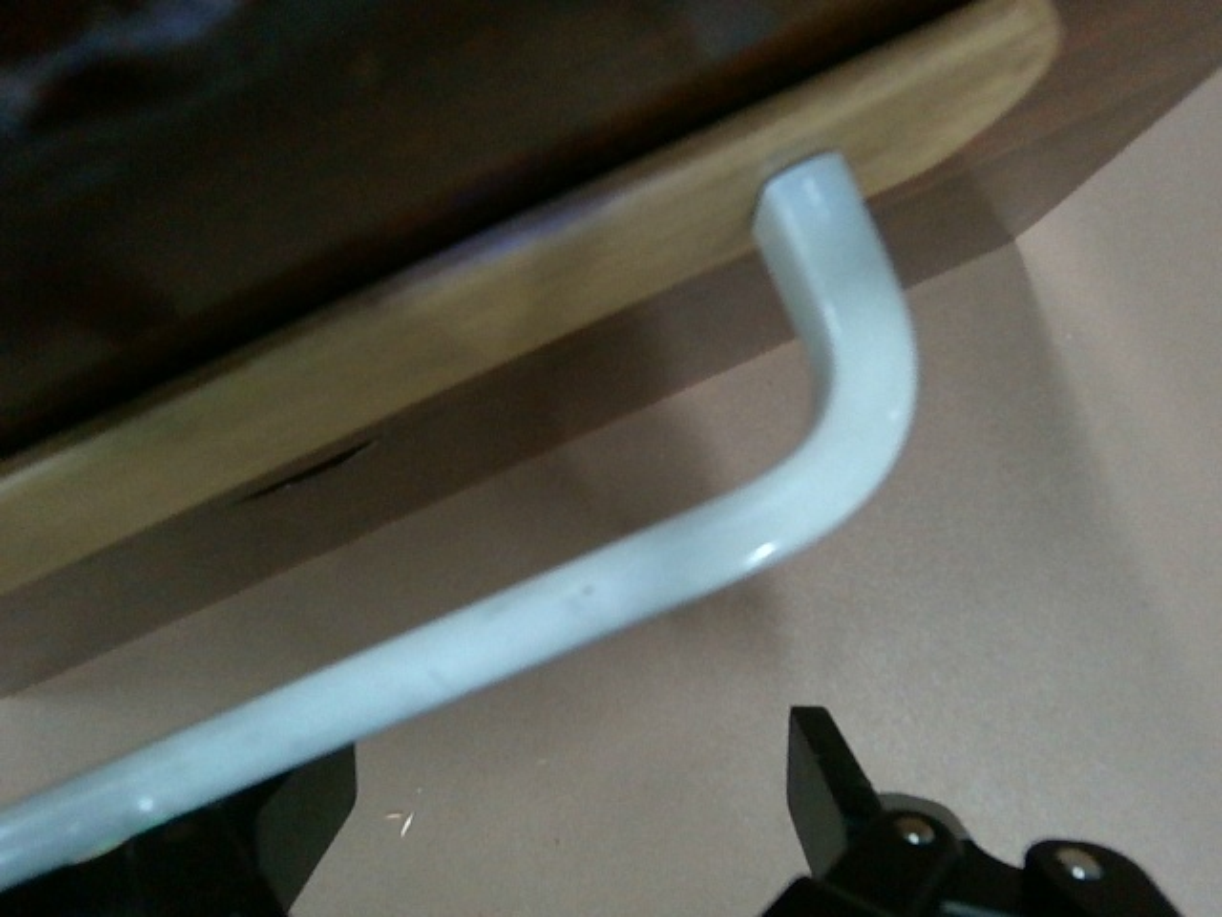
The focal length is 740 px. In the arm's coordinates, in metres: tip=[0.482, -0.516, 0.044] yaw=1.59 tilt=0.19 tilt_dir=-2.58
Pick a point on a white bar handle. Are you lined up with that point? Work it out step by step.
White bar handle: pixel (573, 612)
Where the gripper would land: (599, 693)
Error right in the picture: about 0.017 m (measured parallel to the ground, though from here the point appears left of the landing spot)
Error up in the picture: about 0.042 m
Picture right, in the arm's axes = (cos(yaw), sin(yaw)) = (cos(1.59), sin(1.59)) = (-0.019, 1.000)
Picture up, in the arm's axes = (-sin(yaw), cos(yaw)) = (-1.000, -0.019)
Move = error right * picture right + error up * picture up = 0.017 * (-0.019, 1.000) + 0.042 * (-1.000, -0.019) = (-0.042, 0.016) m
Target = tip + move = (0.482, -0.516) + (-0.042, 0.016) = (0.440, -0.500) m
Length of the move = sqrt((-0.042)^2 + 0.016^2) = 0.045 m
Lined up (within 0.02 m)? 0.045 >= 0.02, so no
